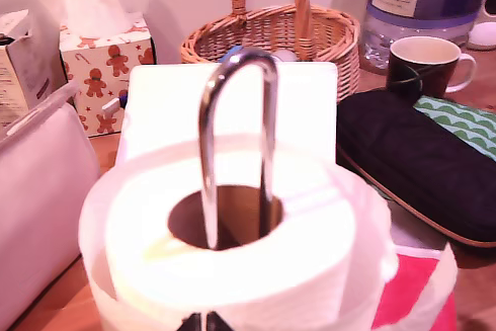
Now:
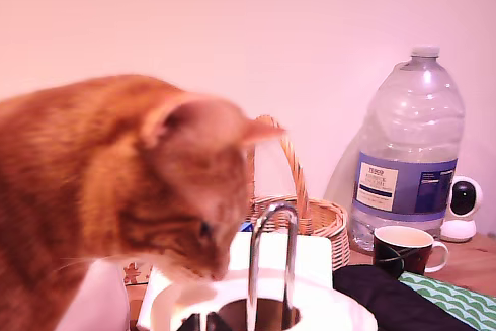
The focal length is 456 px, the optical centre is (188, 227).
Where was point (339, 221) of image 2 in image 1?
[349, 36]
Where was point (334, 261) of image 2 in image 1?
[340, 90]
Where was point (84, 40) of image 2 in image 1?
out of view
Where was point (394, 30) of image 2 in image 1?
out of view
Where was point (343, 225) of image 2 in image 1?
[354, 41]
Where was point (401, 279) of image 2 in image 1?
[417, 106]
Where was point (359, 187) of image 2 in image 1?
out of view
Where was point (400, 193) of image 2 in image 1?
out of view
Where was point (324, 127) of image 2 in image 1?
out of view
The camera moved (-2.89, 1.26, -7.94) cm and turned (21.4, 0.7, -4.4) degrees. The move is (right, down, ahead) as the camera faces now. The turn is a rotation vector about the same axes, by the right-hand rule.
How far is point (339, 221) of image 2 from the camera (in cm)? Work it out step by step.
Same point in image 1: (349, 36)
Lens distortion: small
With the camera's turn undone = (349, 36) rotated by (-21.4, -0.7, 4.4) degrees = (338, 228)
Parallax in y = 228 - 221 = 7 px, too small to triangulate
Depth by eye ≈ 64.1 cm
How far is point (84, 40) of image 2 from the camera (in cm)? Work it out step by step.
Same point in image 1: out of view, so can't triangulate
Depth by eye ≈ 65.2 cm
